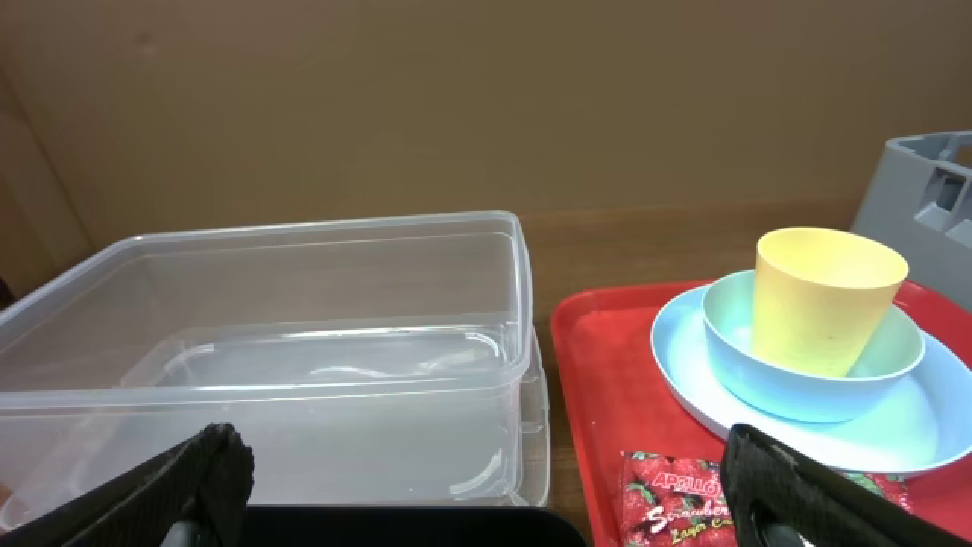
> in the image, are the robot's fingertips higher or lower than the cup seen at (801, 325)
Lower.
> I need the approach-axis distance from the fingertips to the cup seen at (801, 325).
18.3 centimeters.
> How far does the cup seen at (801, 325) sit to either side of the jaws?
19.0 centimeters to the right.
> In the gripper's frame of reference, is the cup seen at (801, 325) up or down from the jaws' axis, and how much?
8.6 centimeters down.
